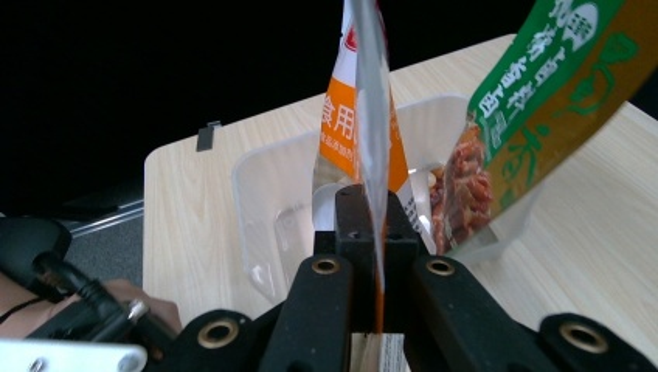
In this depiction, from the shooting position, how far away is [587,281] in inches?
11.50

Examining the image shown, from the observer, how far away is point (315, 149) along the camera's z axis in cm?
33.0

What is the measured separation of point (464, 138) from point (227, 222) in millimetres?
263

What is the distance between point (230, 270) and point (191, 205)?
0.107 metres

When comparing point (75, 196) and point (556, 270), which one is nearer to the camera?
point (556, 270)

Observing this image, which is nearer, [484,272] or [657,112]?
[484,272]

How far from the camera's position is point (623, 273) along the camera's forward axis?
29.2 centimetres

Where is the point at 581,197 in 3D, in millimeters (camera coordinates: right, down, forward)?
(258, 12, 342)

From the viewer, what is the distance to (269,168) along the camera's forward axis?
0.329 meters

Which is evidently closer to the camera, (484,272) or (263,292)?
(263,292)

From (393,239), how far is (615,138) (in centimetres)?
44.3

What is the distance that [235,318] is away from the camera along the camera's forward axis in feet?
0.192

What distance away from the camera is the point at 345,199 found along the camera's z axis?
98 millimetres

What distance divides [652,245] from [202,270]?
0.427 m

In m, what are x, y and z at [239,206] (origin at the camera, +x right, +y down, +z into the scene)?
(-0.073, 0.017, 0.277)

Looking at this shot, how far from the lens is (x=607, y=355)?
0.049 meters

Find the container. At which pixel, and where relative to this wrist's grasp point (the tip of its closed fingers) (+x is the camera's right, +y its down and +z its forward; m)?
(259, 202), offset (-0.078, 0.010, 0.229)

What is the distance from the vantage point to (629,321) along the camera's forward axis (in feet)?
0.884
